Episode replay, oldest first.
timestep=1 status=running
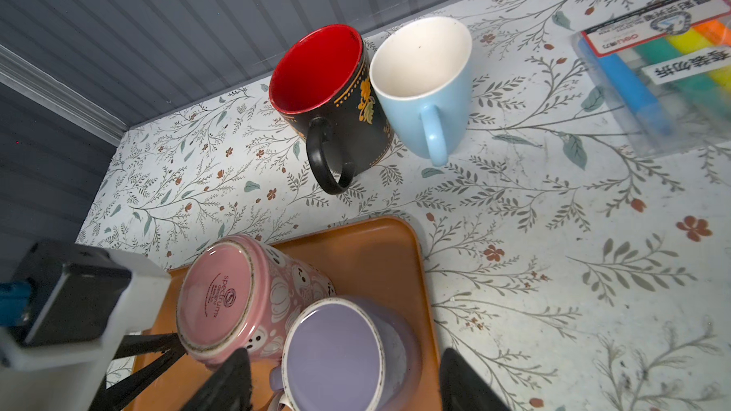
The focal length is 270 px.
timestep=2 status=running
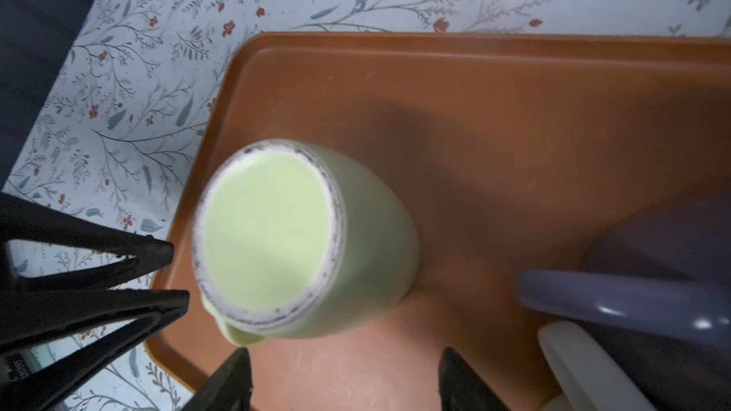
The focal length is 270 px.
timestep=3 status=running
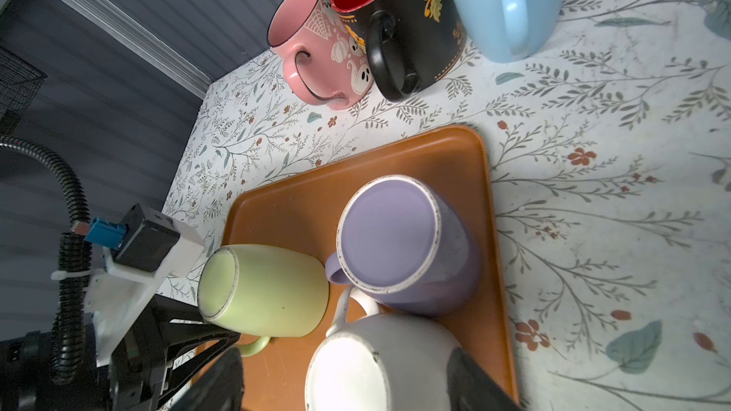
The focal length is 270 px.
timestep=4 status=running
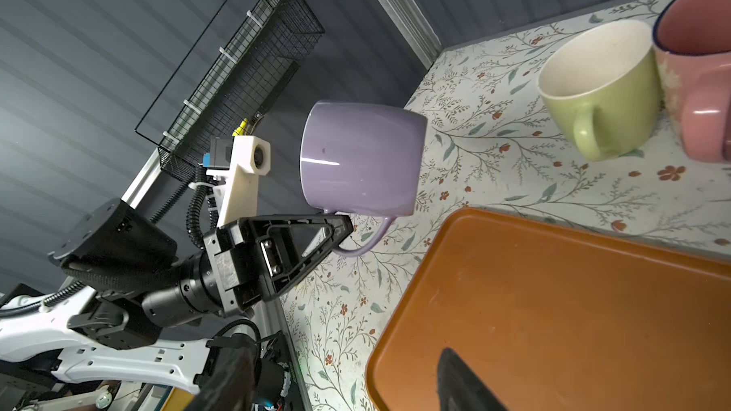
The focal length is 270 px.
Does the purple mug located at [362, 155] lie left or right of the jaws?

right

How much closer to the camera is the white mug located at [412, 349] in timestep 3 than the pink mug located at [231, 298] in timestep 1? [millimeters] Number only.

43

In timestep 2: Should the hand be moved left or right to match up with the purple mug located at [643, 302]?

right

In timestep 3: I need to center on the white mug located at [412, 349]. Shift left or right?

right

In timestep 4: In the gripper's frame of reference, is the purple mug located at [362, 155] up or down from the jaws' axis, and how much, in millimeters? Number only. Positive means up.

33

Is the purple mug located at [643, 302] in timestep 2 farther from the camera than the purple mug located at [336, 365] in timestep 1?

no

